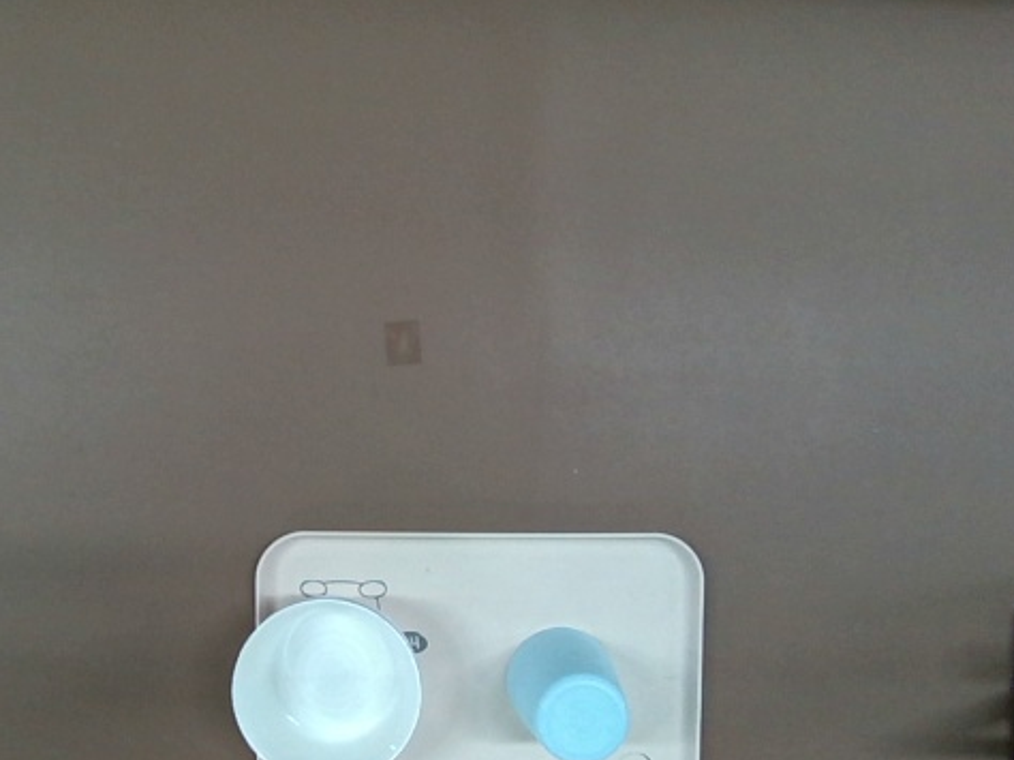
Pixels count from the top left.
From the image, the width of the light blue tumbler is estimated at 6.2 cm.
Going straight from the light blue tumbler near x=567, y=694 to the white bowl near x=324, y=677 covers 16.6 cm.
